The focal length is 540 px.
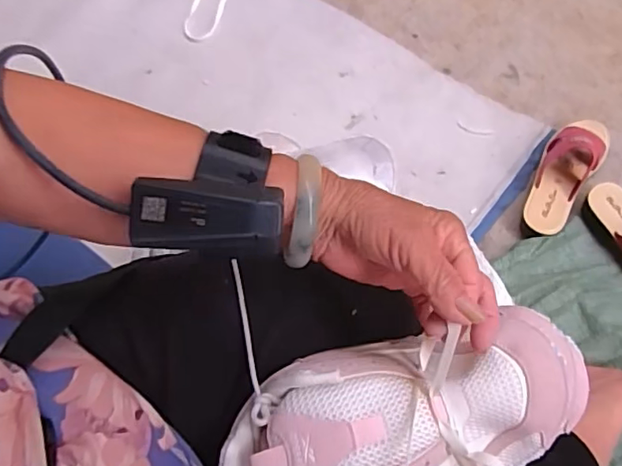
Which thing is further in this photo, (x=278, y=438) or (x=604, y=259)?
(x=604, y=259)

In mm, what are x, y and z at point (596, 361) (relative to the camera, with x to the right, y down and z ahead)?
(386, 174, 684)

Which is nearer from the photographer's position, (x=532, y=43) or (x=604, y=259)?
(x=604, y=259)

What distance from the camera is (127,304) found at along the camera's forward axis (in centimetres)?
38.3

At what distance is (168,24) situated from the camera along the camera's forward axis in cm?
112.1

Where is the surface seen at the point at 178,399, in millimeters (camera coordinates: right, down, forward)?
(-87, 113, 381)

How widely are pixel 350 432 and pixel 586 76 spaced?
2.692 ft

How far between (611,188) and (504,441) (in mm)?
564

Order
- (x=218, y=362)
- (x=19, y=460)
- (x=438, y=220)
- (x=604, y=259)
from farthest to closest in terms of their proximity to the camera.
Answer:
(x=604, y=259) > (x=218, y=362) > (x=438, y=220) > (x=19, y=460)

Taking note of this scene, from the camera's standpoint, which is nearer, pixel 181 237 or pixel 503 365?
pixel 181 237

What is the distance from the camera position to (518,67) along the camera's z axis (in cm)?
92.5

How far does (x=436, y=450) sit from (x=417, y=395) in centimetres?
3.6

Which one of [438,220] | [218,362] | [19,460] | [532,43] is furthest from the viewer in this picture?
[532,43]

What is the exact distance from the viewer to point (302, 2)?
40.77 inches

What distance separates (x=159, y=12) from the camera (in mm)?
1147

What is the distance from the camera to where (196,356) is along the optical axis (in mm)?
382

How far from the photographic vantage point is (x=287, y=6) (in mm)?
1040

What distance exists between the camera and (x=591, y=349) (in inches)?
27.28

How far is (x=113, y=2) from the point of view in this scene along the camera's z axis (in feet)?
3.94

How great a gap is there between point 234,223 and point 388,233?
0.08 meters

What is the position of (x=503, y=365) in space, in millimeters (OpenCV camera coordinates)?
(128, 88, 344)

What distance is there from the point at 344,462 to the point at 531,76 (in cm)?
80.1

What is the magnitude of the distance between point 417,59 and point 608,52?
345mm
